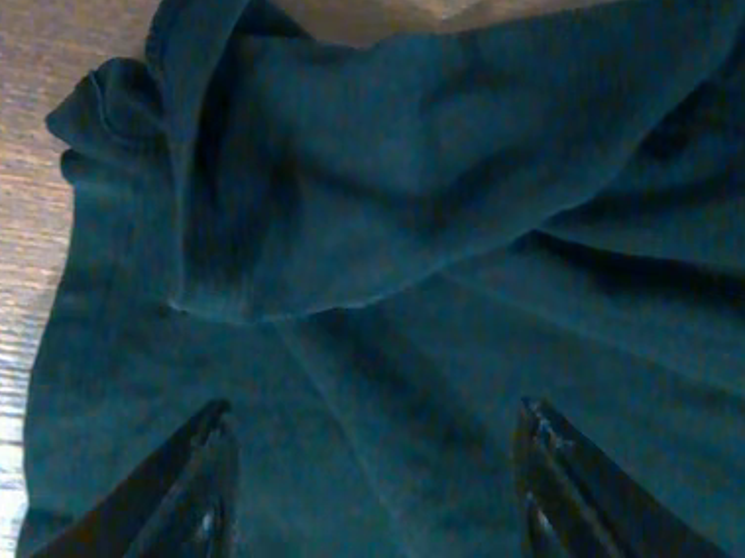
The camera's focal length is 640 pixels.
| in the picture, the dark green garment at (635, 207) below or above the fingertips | above |
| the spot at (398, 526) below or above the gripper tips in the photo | below |
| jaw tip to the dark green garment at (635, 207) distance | 9.9 centimeters |
